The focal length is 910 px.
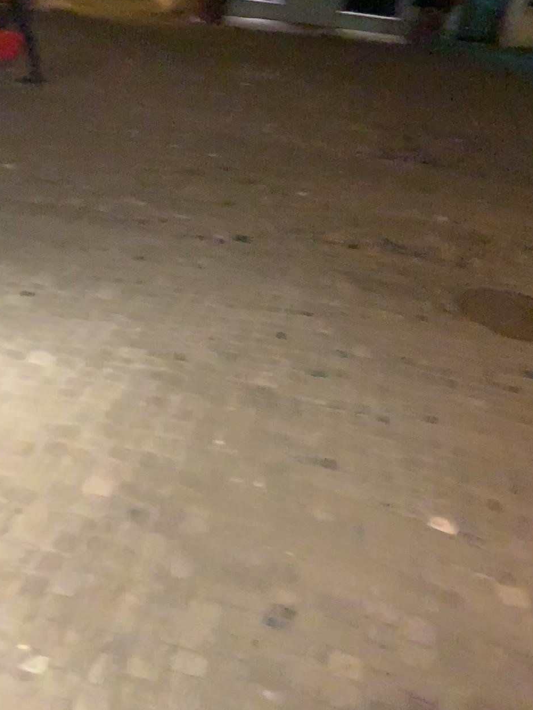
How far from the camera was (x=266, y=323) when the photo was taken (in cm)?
444

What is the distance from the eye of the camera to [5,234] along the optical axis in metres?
4.80

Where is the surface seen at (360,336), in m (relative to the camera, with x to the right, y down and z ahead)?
(0.47, -0.09, 4.50)

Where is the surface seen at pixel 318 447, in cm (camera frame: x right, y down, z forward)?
(19, 35, 349)

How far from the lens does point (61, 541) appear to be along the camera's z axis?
8.87 feet

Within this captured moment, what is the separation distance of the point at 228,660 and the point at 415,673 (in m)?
0.51

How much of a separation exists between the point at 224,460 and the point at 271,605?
74 centimetres

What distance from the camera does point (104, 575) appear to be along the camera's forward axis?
2.61 meters

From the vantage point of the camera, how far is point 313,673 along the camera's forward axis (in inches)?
96.1

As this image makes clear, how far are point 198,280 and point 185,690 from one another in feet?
9.00

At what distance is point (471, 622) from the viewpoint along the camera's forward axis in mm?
2736

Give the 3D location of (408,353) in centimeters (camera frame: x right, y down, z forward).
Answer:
(68, -1, 443)

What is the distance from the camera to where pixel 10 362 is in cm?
359

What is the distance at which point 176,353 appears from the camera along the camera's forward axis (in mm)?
3975

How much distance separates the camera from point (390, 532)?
3068 millimetres
